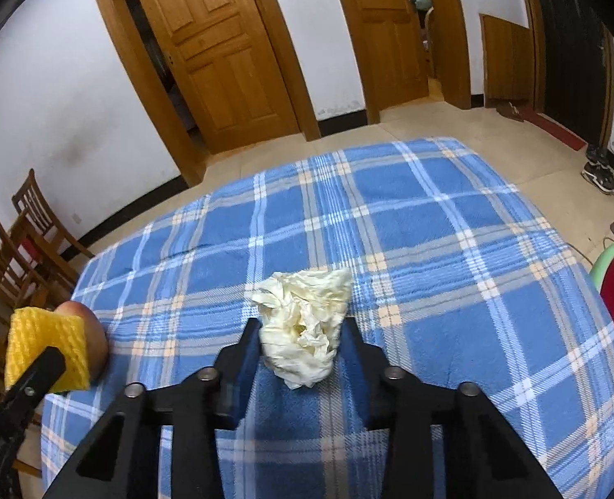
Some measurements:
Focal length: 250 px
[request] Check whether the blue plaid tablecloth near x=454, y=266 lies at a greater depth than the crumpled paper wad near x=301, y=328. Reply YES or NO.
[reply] YES.
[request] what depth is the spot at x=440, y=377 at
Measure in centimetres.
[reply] Around 10.2 centimetres.
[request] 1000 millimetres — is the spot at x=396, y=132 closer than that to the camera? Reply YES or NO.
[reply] NO.
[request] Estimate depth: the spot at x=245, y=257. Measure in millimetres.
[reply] Around 191 millimetres.
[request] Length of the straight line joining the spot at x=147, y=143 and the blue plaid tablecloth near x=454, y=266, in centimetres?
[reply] Around 182.0 centimetres.
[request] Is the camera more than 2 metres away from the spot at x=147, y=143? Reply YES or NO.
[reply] NO.
